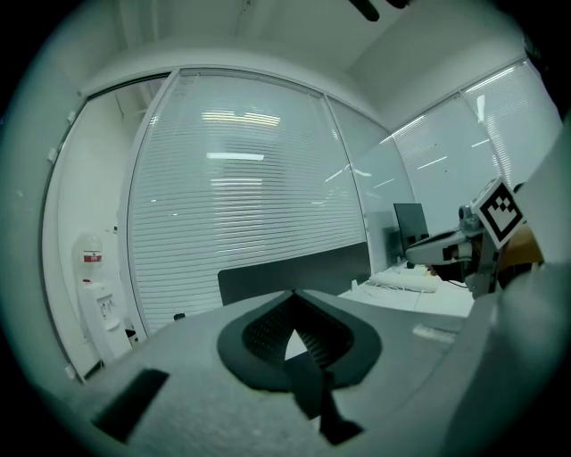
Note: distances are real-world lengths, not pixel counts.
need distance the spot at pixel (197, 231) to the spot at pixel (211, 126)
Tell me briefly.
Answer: Around 0.518 m.
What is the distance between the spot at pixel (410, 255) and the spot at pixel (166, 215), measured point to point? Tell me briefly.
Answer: The distance is about 0.711 m.
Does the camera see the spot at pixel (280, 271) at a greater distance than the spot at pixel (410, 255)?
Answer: Yes
